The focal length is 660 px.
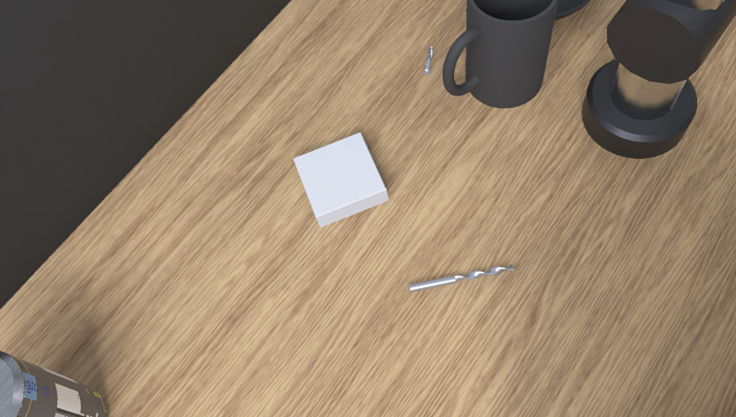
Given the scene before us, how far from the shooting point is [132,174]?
0.629 meters

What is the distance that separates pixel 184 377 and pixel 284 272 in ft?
0.380

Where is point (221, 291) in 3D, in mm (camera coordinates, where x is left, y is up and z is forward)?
(125, -71, 565)

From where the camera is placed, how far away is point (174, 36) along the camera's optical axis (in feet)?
3.334

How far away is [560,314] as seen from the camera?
0.521m

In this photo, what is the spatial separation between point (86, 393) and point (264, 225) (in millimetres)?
195

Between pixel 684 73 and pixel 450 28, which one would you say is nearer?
pixel 684 73

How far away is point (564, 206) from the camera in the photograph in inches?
22.09

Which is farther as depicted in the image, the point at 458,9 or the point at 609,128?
the point at 458,9

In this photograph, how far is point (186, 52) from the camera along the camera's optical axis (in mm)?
1056

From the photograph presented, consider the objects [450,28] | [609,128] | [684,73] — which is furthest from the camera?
[450,28]

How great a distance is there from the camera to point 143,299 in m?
0.570

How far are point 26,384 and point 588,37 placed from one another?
554 mm

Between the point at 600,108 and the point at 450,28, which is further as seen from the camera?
the point at 450,28

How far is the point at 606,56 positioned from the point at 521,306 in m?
0.262

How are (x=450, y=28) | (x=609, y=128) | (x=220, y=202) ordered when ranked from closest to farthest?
1. (x=609, y=128)
2. (x=220, y=202)
3. (x=450, y=28)

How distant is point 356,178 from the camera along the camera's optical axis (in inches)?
22.52

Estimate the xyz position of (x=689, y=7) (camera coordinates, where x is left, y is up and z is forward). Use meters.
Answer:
(-0.210, 0.132, 0.433)

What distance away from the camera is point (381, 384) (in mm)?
514

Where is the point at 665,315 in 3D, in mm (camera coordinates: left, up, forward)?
(-230, -83, 511)

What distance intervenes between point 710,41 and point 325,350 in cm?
35.8

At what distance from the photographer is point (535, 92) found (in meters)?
0.606

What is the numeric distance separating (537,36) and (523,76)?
4.8cm
